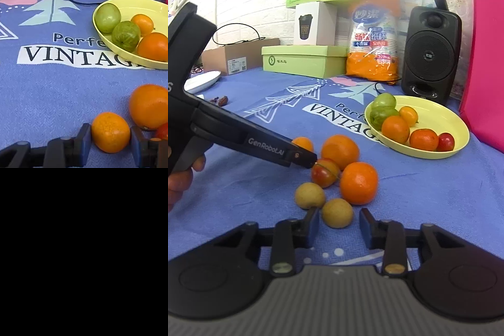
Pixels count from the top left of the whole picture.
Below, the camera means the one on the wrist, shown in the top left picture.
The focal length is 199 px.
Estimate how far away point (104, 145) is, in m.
0.139
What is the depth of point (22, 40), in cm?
24.5
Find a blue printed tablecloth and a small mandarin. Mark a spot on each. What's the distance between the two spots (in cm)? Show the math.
Blue printed tablecloth: at (2, 92), depth ≈ 17.9 cm
Small mandarin: at (110, 132), depth ≈ 13.7 cm
Gap in the image plane ≈ 11.2 cm
Depth gap = 17.9 - 13.7 = 4.2 cm
Distance = √(gap in the image plane² + depth gap²) = √(11.2² + 4.2²) = 12.0 cm
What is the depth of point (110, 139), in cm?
13.6
